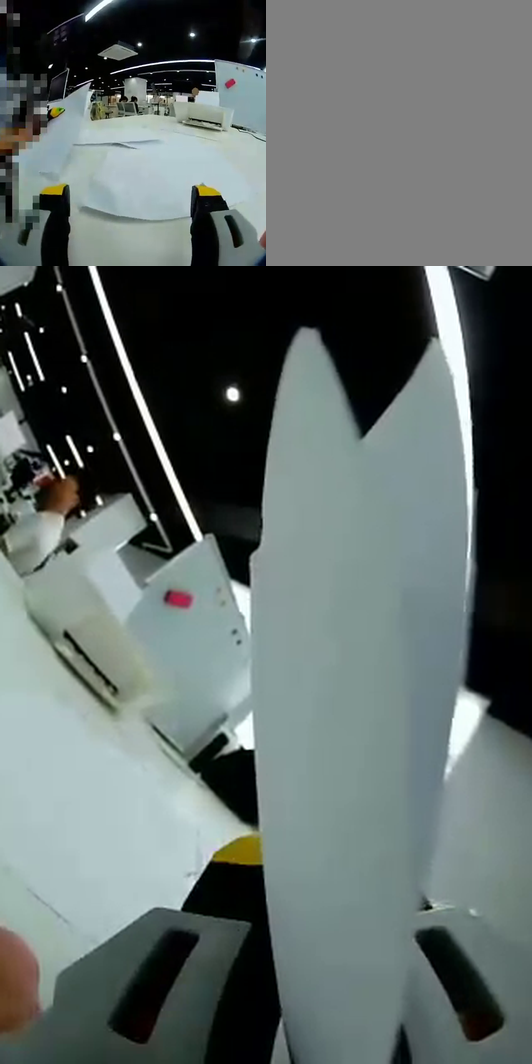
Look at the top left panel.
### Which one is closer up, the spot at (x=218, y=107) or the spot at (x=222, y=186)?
the spot at (x=222, y=186)

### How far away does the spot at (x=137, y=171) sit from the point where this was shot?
19.9 cm

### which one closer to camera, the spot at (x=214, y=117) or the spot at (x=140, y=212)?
the spot at (x=140, y=212)

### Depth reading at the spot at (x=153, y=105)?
373.8 cm

